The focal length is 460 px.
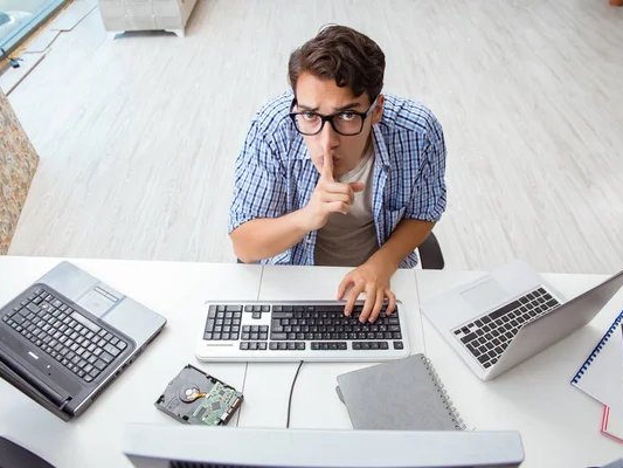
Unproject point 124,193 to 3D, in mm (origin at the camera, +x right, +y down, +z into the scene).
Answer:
(-1031, -223, 2565)

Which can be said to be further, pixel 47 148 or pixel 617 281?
pixel 47 148

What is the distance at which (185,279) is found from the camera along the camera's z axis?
1.16 m

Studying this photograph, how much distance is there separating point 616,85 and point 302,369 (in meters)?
3.48

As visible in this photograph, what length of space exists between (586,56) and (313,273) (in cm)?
360

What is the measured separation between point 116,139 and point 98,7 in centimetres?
179

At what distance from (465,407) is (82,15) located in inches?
183

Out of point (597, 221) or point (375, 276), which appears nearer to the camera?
point (375, 276)

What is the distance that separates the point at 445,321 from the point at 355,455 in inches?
25.7

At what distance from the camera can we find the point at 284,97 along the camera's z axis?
4.09 ft

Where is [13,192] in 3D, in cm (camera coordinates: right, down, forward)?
(-156, -22, 244)

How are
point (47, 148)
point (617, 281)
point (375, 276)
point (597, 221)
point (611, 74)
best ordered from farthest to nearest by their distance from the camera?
point (611, 74)
point (47, 148)
point (597, 221)
point (375, 276)
point (617, 281)

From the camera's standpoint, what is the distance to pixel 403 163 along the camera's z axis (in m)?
1.24

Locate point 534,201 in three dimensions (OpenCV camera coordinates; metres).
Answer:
(1.22, -0.18, 2.51)

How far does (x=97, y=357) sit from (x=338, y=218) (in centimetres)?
71

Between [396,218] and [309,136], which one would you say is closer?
[309,136]

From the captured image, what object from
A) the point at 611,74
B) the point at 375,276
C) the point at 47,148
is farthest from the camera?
the point at 611,74

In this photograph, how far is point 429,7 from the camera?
4.38m

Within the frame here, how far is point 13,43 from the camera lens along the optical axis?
3723 mm

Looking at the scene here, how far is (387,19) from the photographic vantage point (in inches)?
164

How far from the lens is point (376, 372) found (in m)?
0.95

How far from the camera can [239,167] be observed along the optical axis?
1.24 meters

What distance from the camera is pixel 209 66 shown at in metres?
3.58
